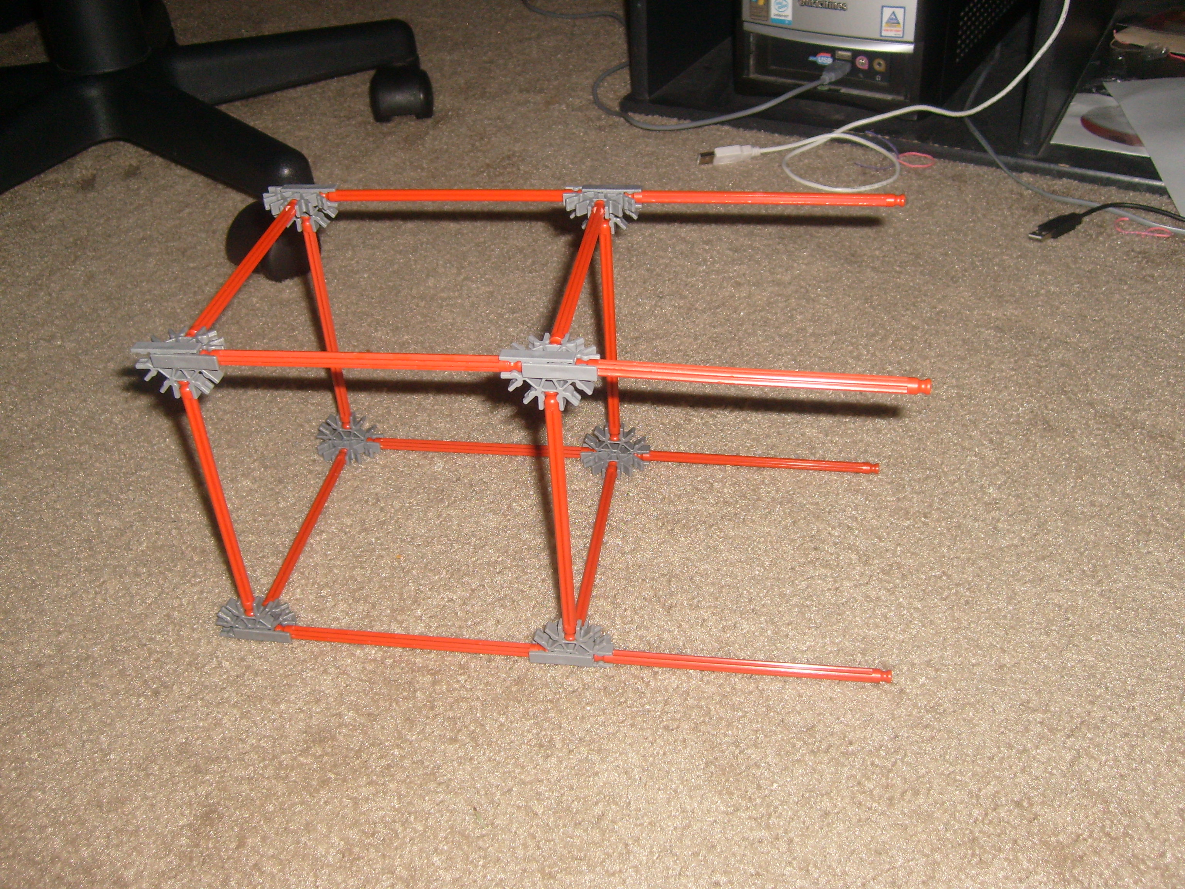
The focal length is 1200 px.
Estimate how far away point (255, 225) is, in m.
0.819
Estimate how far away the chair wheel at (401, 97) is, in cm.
108.2
